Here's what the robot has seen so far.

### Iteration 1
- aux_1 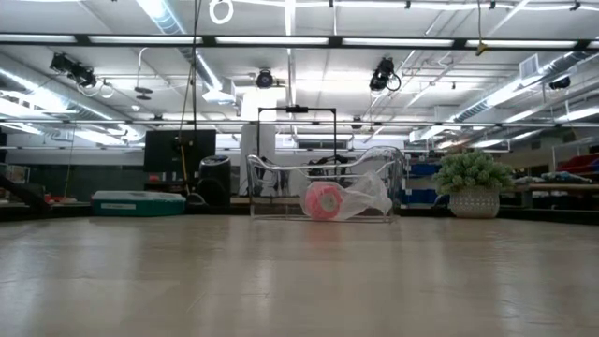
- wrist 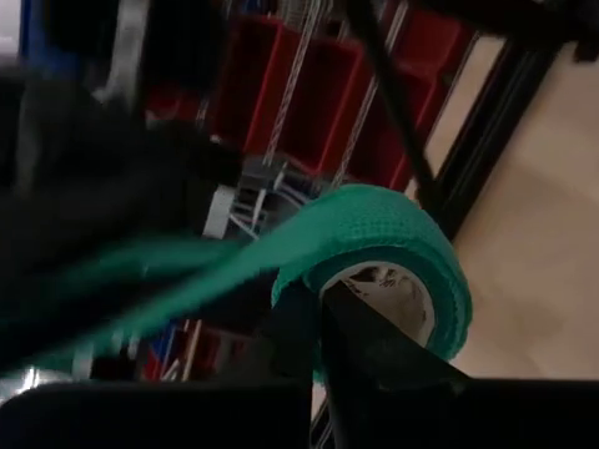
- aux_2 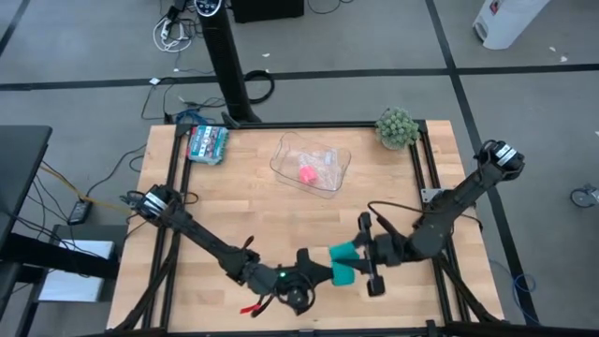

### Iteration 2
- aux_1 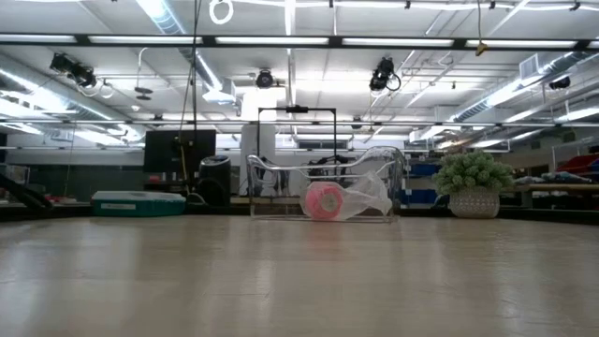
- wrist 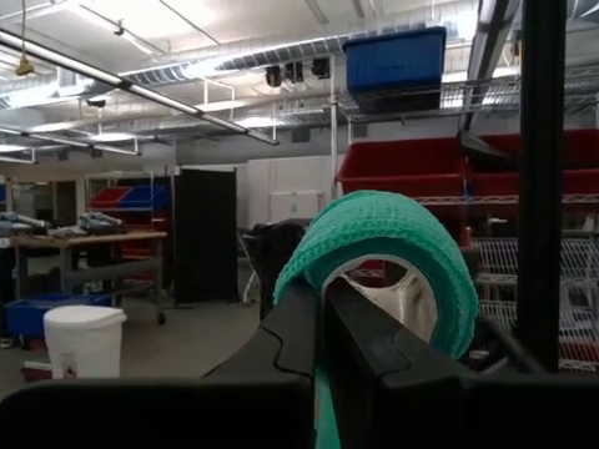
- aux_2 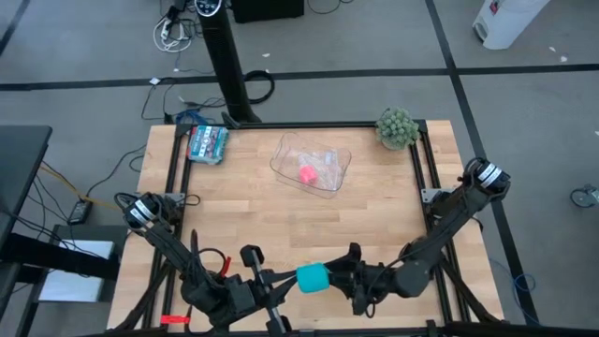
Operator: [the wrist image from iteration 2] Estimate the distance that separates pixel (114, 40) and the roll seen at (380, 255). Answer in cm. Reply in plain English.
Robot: A straight line from pixel (114, 40) to the roll seen at (380, 255) would be 476.9 cm long.
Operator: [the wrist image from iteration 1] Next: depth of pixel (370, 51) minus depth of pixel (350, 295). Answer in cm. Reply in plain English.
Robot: Behind pixel (350, 295), at a greater camera distance, sits pixel (370, 51), by 31.6 cm.
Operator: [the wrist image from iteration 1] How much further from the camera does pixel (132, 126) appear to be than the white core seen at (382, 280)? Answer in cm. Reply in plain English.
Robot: Pixel (132, 126) is farther from the camera than the white core seen at (382, 280) by 3.0 cm.
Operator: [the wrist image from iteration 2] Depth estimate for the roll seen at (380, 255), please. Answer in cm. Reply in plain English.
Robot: The roll seen at (380, 255) sits 10.3 cm from the camera.
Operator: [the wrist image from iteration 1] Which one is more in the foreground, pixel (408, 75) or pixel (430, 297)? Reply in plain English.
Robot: Of pixel (408, 75) and pixel (430, 297), the one in front from the camera's view is pixel (430, 297).
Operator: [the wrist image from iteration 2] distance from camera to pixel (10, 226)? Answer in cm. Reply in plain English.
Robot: Relative to the camera, pixel (10, 226) sits at a depth of 332.6 cm.
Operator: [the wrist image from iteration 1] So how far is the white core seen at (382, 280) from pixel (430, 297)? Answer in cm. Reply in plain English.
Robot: The estimated distance from pixel (430, 297) to the white core seen at (382, 280) is 1.4 cm.
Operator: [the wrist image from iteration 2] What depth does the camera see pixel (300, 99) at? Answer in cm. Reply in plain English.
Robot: Pixel (300, 99) has a depth from the camera of 503.7 cm.
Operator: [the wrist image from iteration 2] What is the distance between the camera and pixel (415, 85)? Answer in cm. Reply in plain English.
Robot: The image puts pixel (415, 85) at a depth of 180.3 cm.
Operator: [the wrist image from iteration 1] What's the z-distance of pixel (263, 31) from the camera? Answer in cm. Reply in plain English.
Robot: Measured from the camera, pixel (263, 31) is 169.5 cm away.
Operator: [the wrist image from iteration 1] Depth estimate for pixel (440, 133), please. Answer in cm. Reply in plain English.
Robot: Seen from the camera, pixel (440, 133) lies at a depth of 59.9 cm.
